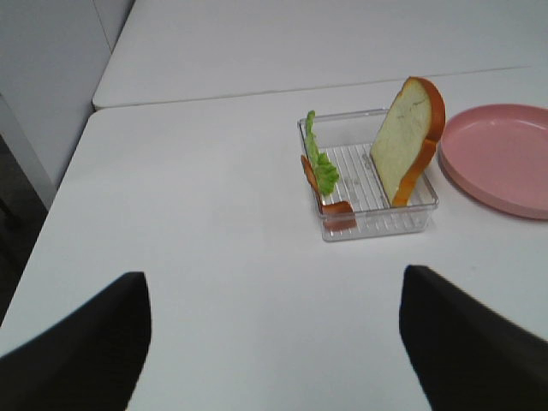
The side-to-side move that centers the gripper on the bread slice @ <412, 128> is 17 centimetres to the right.
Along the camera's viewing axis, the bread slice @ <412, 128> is 49 centimetres out.
